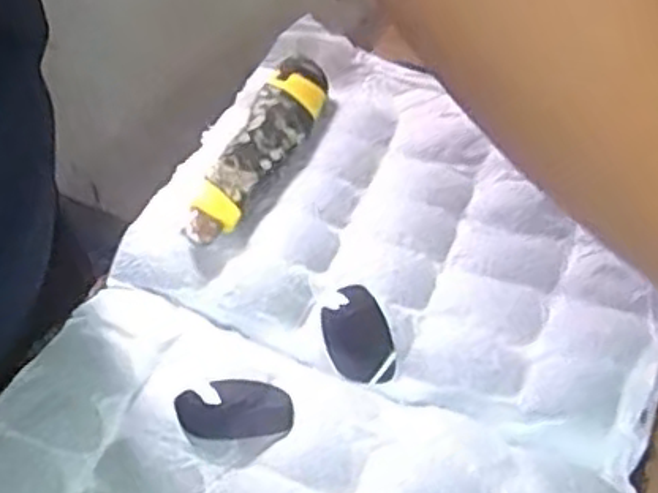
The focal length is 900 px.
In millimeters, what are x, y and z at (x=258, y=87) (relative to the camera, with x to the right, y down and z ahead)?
(-46, -99, 570)

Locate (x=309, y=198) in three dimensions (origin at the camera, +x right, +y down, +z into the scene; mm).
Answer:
(-13, -28, 531)

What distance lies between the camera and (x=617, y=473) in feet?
1.459

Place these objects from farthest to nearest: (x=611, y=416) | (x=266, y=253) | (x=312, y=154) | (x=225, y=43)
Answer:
(x=225, y=43) → (x=312, y=154) → (x=266, y=253) → (x=611, y=416)

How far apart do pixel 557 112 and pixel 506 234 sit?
13.4cm

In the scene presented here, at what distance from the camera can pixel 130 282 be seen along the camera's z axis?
491 millimetres

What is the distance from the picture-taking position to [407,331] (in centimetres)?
47.9

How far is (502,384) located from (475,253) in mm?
80

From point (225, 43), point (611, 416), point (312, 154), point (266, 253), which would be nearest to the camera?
point (611, 416)

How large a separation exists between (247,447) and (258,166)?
6.88 inches

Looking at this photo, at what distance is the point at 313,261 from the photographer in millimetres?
501

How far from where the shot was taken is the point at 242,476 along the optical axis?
1.331 feet

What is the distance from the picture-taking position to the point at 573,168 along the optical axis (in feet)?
1.319

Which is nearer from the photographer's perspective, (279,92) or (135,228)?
(135,228)

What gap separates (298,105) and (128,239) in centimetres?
13.3

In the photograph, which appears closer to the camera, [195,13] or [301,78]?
[301,78]

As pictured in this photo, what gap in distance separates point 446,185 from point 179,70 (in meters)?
0.688

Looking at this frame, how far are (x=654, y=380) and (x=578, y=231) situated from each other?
0.287ft

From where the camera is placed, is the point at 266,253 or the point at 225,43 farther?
the point at 225,43

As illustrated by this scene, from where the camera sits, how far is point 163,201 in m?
0.516

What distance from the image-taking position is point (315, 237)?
0.509m

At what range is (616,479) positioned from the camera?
0.441 meters

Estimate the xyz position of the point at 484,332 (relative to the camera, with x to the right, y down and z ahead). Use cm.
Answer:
(7.7, 4.4, 47.5)
